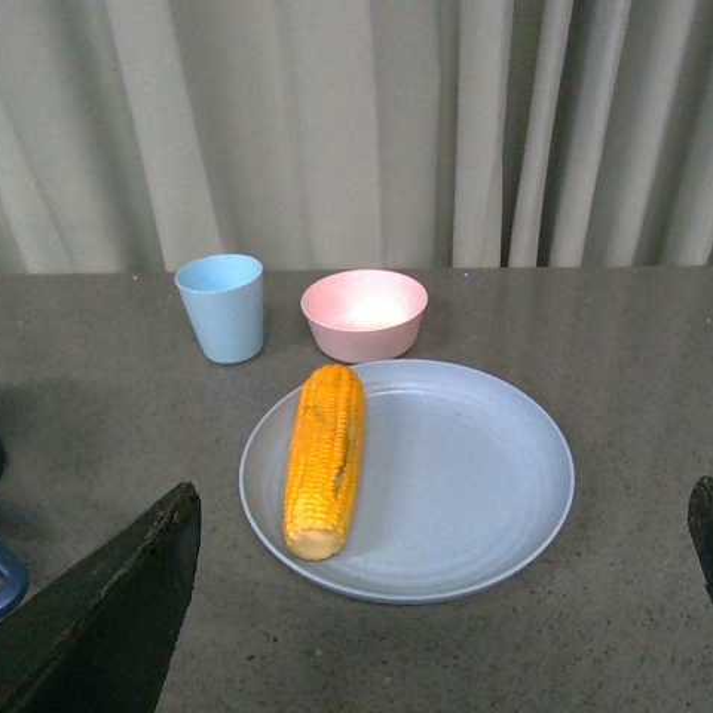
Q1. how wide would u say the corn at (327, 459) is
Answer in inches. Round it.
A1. My estimate is 2 in.

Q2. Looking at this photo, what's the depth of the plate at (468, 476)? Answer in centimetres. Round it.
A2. Maybe 42 cm.

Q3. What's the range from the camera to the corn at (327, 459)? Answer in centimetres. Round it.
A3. It's about 37 cm away.

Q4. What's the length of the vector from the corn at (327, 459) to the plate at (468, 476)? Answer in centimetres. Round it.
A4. About 11 cm, straight-line.

